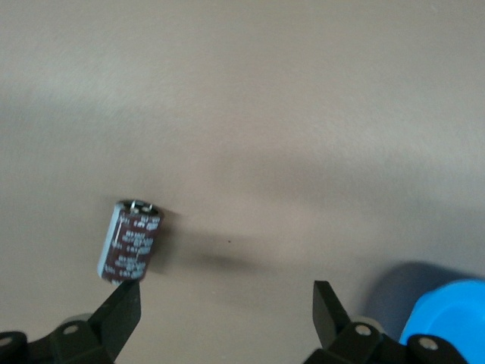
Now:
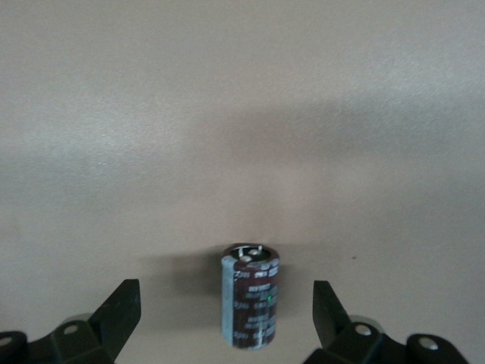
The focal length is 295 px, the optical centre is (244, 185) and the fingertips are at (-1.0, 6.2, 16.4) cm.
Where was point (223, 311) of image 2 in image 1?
[103, 246]
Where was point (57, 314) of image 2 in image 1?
out of view
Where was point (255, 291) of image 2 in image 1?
[130, 236]
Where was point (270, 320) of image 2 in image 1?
[138, 265]
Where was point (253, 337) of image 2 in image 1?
[119, 274]
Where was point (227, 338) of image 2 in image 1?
[99, 269]
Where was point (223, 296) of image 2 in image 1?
[107, 234]
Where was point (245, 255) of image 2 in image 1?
[135, 207]
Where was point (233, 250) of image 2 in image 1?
[128, 201]
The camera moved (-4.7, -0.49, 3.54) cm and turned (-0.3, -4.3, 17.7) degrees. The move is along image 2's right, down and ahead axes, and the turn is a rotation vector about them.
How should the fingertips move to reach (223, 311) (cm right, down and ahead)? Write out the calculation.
Match in image 1: (103, 246)
Lens distortion: small
Corrected for the turn = (103, 246) rotated by (0.3, 4.3, -17.7) degrees = (153, 278)
Disparity in x = 153 - 223 = -70 px
Pixels from centre = 153 - 244 = -91 px
Depth = (focal length · move right - pixels from centre · move ahead) / disparity = (295 · (-4.7) - (-91) · 3.54) / (-70) = (-1386.5 - (-322.14)) / (-70) = -1064.36 / (-70) = 15.2 cm
Right of the camera = (x - centre x) · depth / focal length = (223 - 244) · 15.2 / 295 = -1.1 cm
Down from the camera = (y - centre y) · depth / focal length = (311 - 185) · 15.2 / 295 = 6.5 cm
From the fingertips = (right, down, depth) - fingertips = (-1.1, 6.5, 15.2) - (-1.0, 6.2, 16.4) = (-0.1, 0.3, -1.2) cm
Between the fingers? yes
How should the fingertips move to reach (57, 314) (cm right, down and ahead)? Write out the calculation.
Match in image 1: out of view, so can't triangulate
Depth ≈ 17.5 cm
Right of the camera ≈ -11.2 cm
Down from the camera ≈ 7.8 cm
From the fingertips = (right, down, depth) - fingertips = (-11.2, 7.8, 17.5) - (-1.0, 6.2, 16.4) = (-10.2, 1.6, 1.1) cm
Between the fingers? no
